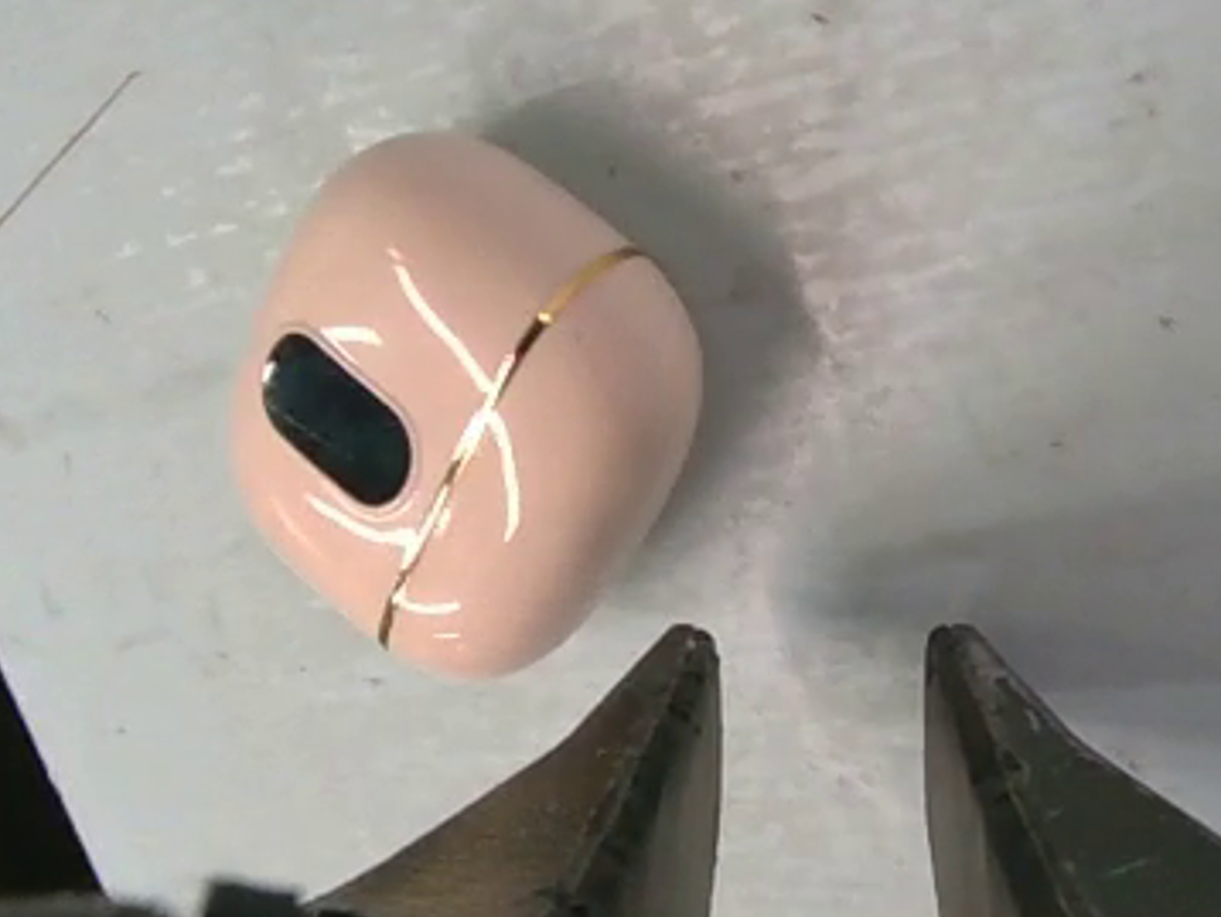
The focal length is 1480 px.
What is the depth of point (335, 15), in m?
0.152
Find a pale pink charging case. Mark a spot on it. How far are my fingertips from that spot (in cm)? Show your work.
Where the fingertips would meet: pixel (816, 653), depth ≈ 14.9 cm
Pale pink charging case: pixel (465, 390), depth ≈ 13.5 cm
Forward = object depth - fingertip depth = 13.5 - 14.9 = -1.4 cm
Right of the fingertips ≈ -3.2 cm
Down from the fingertips ≈ -2.6 cm
Total distance = sqrt(forward^2 + right^2 + down^2) = sqrt((-1.4)^2 + (-3.2)^2 + (-2.6)^2) = 4.4 cm
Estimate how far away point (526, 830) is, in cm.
9.2
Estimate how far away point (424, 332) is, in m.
0.135
